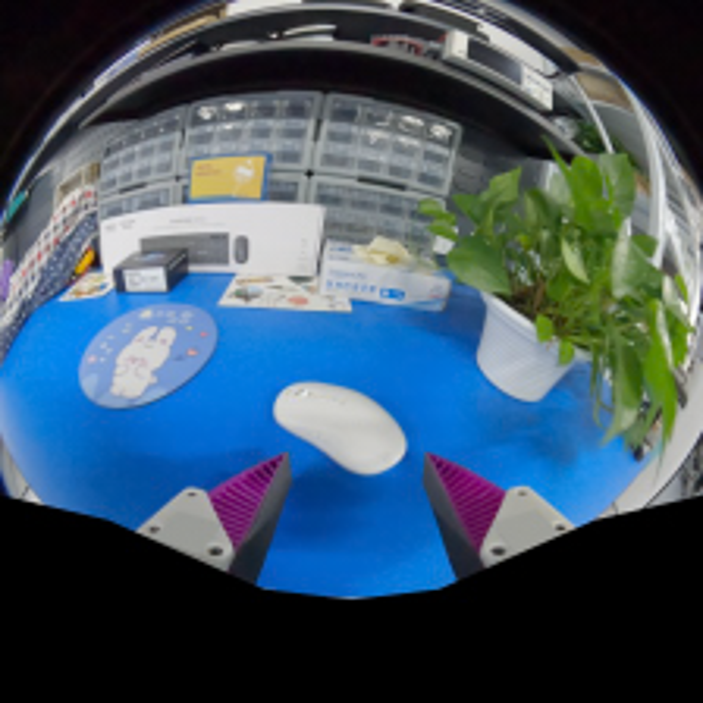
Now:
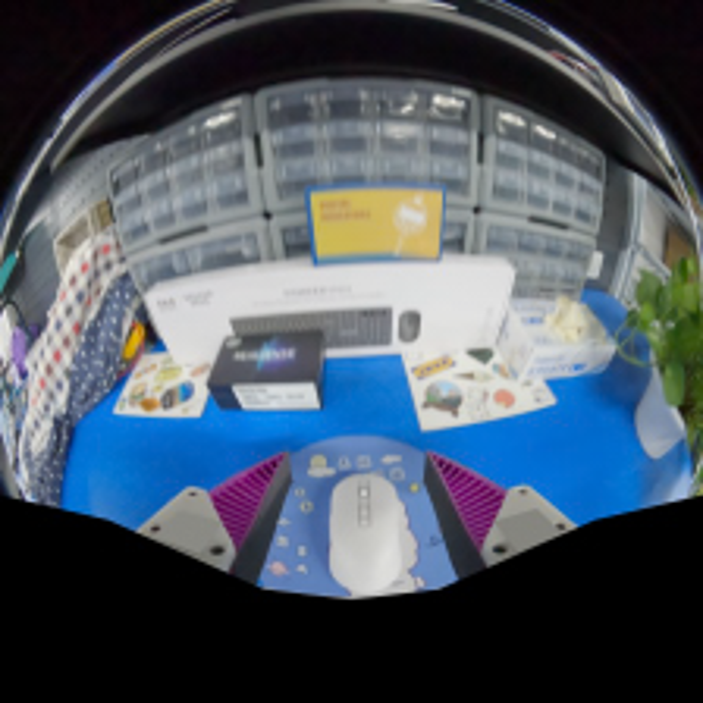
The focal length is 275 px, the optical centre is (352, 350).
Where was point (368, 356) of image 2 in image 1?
[215, 273]
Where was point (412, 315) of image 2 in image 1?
[243, 240]
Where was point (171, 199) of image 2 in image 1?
[132, 165]
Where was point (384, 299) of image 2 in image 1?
[224, 227]
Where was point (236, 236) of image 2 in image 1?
[158, 190]
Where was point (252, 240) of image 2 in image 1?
[166, 192]
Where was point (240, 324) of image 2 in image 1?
[144, 243]
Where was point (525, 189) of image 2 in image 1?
[356, 157]
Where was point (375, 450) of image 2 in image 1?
[180, 309]
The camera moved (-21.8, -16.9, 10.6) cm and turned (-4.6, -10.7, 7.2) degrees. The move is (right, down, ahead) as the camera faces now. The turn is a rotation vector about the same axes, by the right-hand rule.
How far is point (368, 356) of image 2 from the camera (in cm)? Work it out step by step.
Same point in image 1: (215, 273)
Lens distortion: too large to triangulate
Depth ~ 39.6 cm
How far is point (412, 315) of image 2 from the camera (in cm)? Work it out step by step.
Same point in image 1: (243, 240)
Lens distortion: too large to triangulate
Depth ~ 35.1 cm
